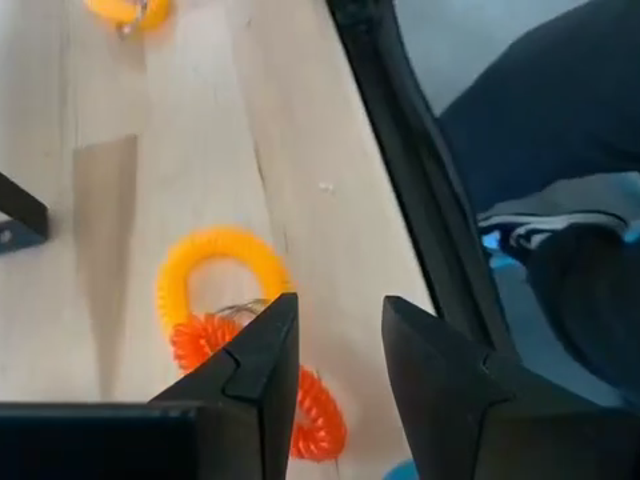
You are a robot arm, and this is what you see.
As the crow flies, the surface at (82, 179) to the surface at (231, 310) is 9.2 cm.
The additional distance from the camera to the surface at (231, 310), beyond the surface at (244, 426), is 10.5 cm.
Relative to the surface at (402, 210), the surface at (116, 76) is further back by 3.4 cm.
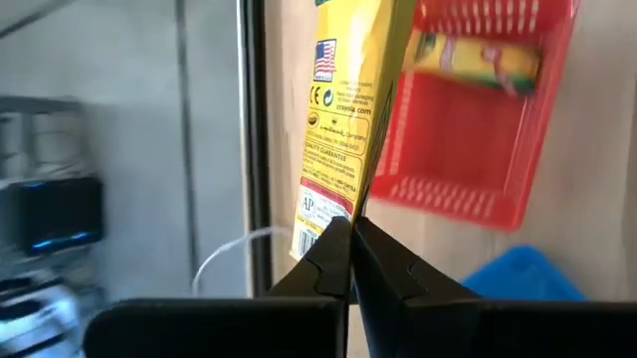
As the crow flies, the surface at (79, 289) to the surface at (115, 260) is 60.3 cm.
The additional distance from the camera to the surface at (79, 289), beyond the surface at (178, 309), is 270.4 cm.
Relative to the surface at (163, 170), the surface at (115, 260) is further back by 47.0 cm.
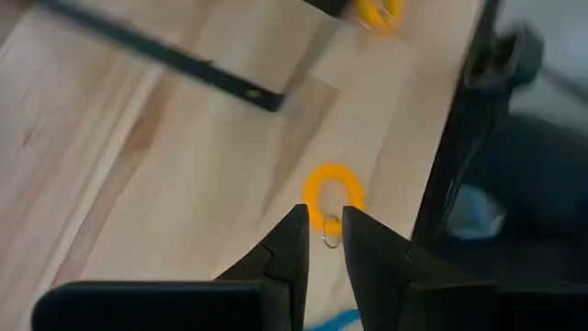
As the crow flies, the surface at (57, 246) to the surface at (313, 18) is 23.7 cm.
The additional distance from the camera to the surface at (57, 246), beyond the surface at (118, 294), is 14.4 cm.
